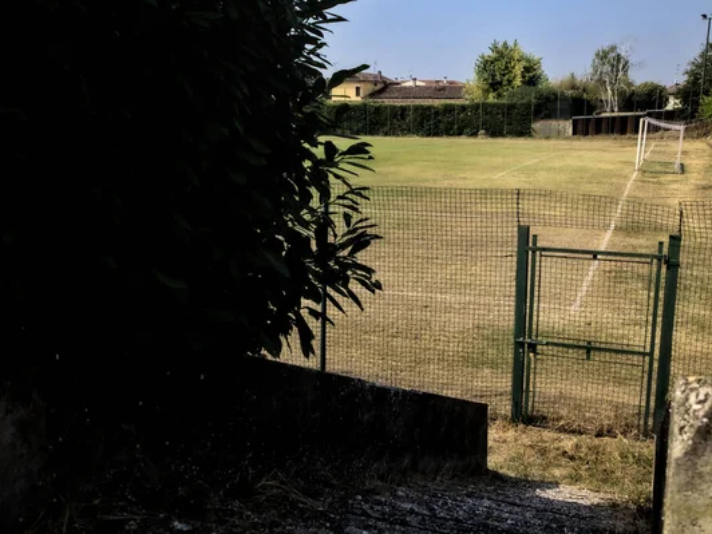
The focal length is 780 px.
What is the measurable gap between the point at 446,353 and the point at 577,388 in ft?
6.01

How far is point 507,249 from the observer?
16.9m

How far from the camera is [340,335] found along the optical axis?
1073 centimetres

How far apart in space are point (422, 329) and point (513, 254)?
5.05 metres

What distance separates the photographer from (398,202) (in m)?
22.7

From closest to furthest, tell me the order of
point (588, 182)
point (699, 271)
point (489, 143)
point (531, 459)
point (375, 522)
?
point (375, 522), point (531, 459), point (699, 271), point (588, 182), point (489, 143)

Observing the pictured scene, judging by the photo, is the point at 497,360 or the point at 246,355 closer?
the point at 246,355

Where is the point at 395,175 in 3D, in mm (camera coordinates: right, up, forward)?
(1747, 4024, 34578)

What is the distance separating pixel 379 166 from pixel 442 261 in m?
24.6

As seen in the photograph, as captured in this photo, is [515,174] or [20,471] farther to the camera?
[515,174]

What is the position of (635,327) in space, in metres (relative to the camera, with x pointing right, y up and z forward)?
(4.01, -0.87, 11.21)

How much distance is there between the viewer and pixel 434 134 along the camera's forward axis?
73.1 metres

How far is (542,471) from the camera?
685 centimetres

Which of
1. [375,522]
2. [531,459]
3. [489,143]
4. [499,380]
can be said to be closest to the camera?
[375,522]

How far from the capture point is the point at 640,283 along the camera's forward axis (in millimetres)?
14182

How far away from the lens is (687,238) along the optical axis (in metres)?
16.7

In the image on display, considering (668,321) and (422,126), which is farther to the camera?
(422,126)

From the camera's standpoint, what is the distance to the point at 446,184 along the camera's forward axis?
102ft

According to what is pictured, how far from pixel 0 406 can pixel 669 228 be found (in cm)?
1886

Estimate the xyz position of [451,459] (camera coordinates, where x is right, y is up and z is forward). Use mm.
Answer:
(637, -1283, 5205)

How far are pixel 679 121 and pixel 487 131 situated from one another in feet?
63.1

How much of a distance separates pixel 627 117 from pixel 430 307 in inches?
2403

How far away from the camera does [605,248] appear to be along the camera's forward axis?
57.0 ft
